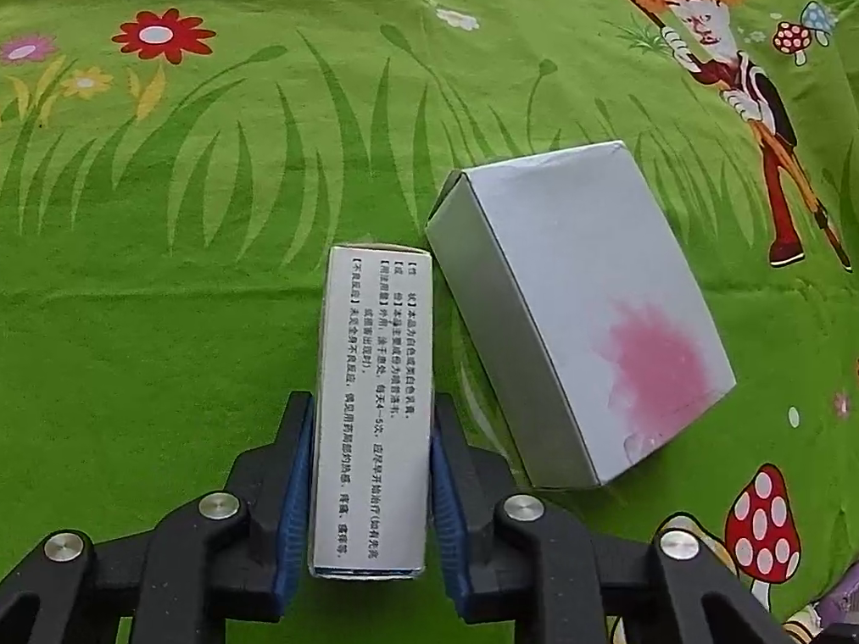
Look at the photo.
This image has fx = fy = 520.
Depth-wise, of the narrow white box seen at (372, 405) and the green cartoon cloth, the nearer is the narrow white box.
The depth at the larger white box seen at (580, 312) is 0.124 m.
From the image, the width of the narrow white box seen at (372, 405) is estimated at 0.024 m.
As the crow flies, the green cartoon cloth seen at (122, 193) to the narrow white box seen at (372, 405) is 0.102 m.
